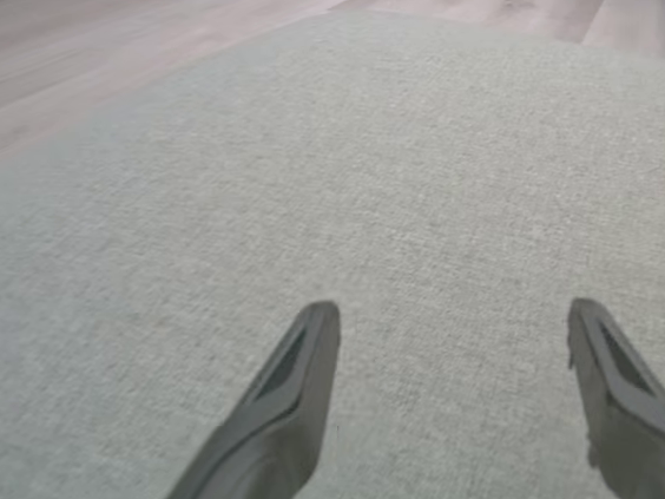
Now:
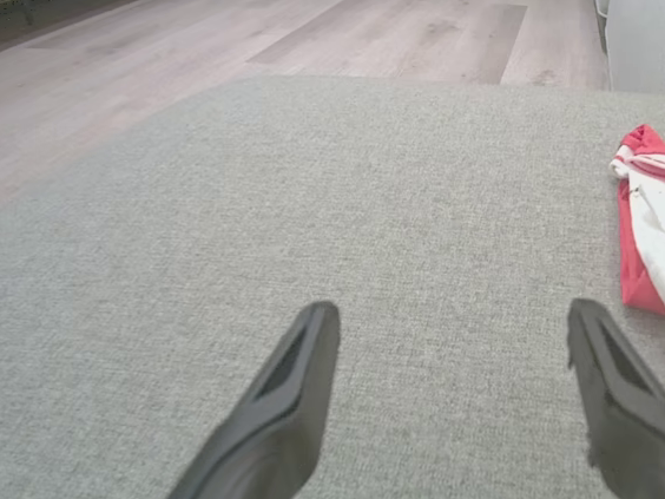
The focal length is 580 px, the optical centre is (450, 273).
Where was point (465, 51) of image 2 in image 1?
[539, 28]
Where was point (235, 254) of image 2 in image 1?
[371, 137]
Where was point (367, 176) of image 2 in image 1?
[481, 95]
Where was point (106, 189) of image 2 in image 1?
[250, 76]
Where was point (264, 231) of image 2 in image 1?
[395, 124]
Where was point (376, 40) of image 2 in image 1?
[453, 6]
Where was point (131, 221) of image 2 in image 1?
[277, 102]
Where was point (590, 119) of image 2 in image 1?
out of view
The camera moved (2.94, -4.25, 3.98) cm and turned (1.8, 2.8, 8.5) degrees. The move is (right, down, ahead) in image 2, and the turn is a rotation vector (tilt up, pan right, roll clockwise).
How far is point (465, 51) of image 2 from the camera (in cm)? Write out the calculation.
Match in image 1: (539, 28)
Lens distortion: small
Corrected for the turn = (539, 28) rotated by (-1.8, -2.8, -8.5) degrees = (474, 42)
Disparity in x = 474 − 465 = 9 px, too small to triangulate
Estimated depth ≈ 173.7 cm
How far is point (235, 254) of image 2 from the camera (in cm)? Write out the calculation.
Match in image 1: (371, 137)
Lens distortion: small
Corrected for the turn = (371, 137) rotated by (-1.8, -2.8, -8.5) degrees = (325, 170)
Disparity in x = 325 − 235 = 90 px
Pixels from centre = 325 − 450 = -125 px
Depth = (focal length × move right − pixels from centre × move ahead) ÷ disparity = (580 × 2.94 − (-125) × 3.98) ÷ 90 = (1705.2 − (-497.5)) ÷ 90 = 2202.7 ÷ 90 = 24.5 cm
